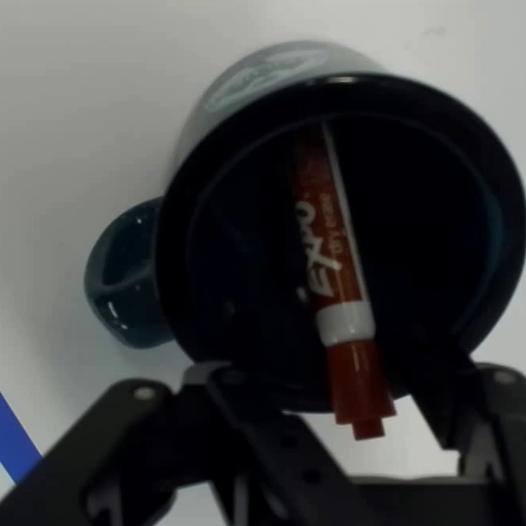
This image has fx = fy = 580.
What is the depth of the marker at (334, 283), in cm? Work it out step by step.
Actual size ≈ 1.6 cm
Opposite edges: (308, 290), (363, 277)
Size in pixels = √((363 − 308)² + (290 − 277)²) = 57 px
Depth = focal length × actual size ÷ size in pixels = 580 × 1.6 ÷ 57 = 16.3 cm
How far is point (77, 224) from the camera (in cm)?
25.0
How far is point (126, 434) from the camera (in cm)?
10.5
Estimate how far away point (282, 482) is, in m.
0.087
